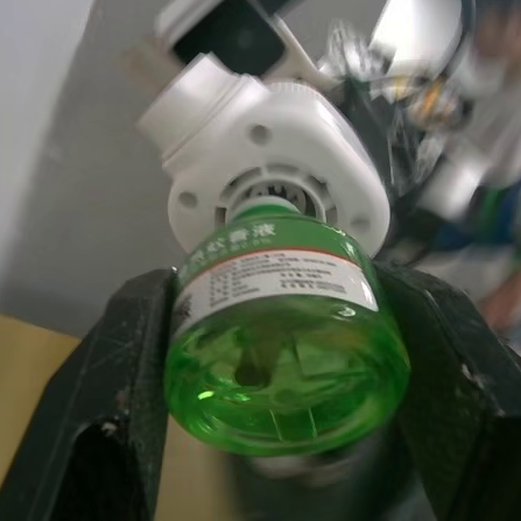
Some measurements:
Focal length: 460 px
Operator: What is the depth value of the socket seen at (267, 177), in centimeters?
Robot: 11.7
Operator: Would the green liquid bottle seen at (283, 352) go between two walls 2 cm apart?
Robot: no
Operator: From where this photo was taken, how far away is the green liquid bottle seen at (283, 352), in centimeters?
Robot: 7.3
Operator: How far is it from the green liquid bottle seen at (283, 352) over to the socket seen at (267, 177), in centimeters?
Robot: 5.5
